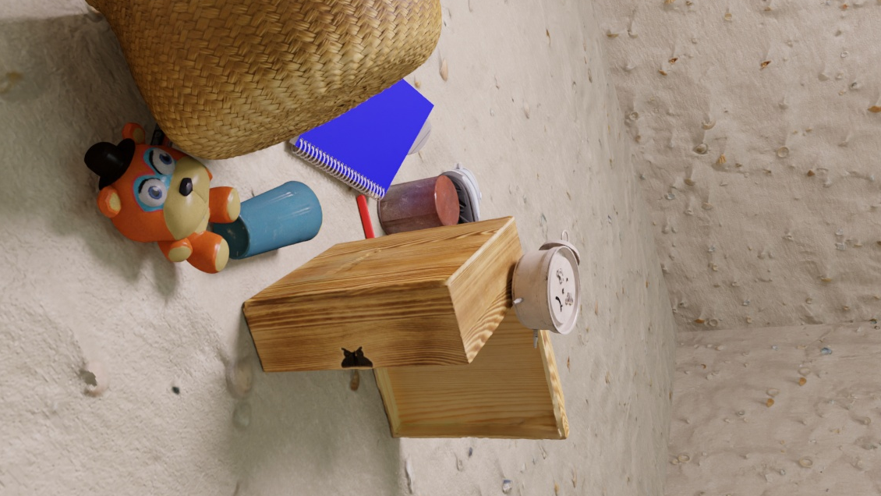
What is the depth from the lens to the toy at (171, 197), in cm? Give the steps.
Opposite edges: (84, 158), (229, 246)
True size parallel to the image plane ≈ 16.7 cm
Size in pixels = √((229 - 84)² + (246 - 158)²) = 170 px
Focal length ≈ 720 px
Depth = focal length · true size / size in pixels = 720 · 16.7 / 170 = 70.7 cm
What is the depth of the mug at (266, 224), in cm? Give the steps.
Opposite edges: (227, 242), (319, 201)
True size parallel to the image plane ≈ 11.9 cm
Size in pixels = √((319 - 227)² + (242 - 201)²) = 101 px
Depth = focal length · true size / size in pixels = 720 · 11.9 / 101 = 84.8 cm
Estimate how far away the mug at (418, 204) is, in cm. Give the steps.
Opposite edges: (377, 210), (458, 198)
True size parallel to the image plane ≈ 13.3 cm
Size in pixels = √((458 - 377)² + (210 - 198)²) = 82 px
Depth = focal length · true size / size in pixels = 720 · 13.3 / 82 = 116.8 cm
